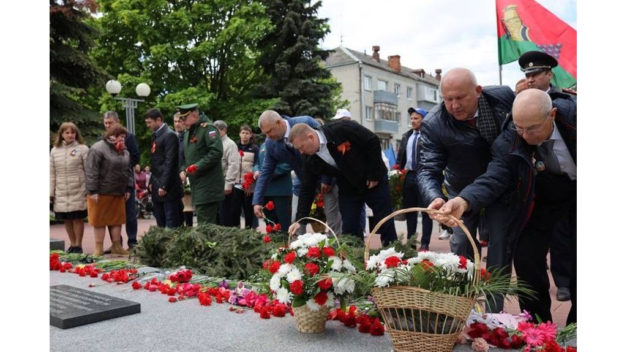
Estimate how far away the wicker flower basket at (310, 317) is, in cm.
331.5
